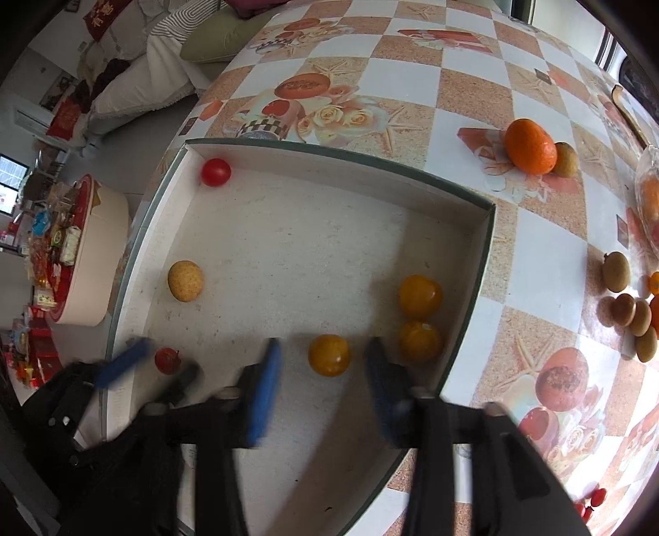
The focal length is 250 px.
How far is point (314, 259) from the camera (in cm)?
14.2
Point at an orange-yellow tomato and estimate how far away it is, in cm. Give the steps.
Pixel: (419, 295)
Opposite edges: (410, 318), (428, 277)
Apparent span = sqrt((428 - 410)**2 + (318 - 277)**2) = 45 px
Actual span ~ 2.1 cm
Depth = focal length * actual span / apparent span = 250 * 2.1 / 45 = 11.7 cm
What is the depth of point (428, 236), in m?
0.128
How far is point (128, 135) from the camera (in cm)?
127.3
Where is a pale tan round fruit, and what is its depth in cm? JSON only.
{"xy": [186, 276], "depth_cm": 14.1}
